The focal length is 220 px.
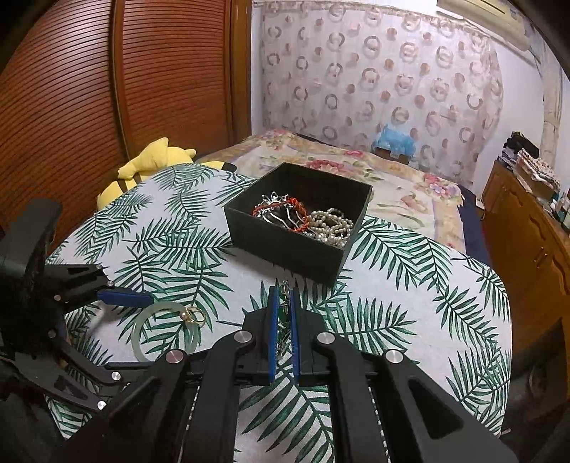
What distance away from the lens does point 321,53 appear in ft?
4.654

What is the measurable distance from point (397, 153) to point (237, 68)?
4.573 feet

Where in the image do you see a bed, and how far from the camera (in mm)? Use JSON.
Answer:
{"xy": [392, 185], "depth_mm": 996}

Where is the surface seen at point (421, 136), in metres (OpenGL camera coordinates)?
(1.204, 0.909, -1.481)

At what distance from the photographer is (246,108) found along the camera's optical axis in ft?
6.574

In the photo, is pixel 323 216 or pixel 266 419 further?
pixel 323 216

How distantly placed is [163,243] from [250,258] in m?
0.125

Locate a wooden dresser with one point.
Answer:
[527, 228]

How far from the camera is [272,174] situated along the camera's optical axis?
0.915ft

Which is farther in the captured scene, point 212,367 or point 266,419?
point 266,419

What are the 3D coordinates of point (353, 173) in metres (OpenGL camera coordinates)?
(0.358, 0.345, -1.063)

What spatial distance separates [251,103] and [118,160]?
70.45 inches

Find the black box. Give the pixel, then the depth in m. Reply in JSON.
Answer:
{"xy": [285, 249], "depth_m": 0.211}

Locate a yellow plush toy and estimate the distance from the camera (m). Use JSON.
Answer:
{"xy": [149, 163], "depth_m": 0.601}

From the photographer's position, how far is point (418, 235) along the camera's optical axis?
0.882ft

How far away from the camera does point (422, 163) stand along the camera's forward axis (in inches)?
63.14

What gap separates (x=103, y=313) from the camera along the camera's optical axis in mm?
178

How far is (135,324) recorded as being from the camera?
17.5cm

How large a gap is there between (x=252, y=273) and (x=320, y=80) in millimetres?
2069

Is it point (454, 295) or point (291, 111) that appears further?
point (291, 111)

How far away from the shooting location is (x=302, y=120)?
1.957 m
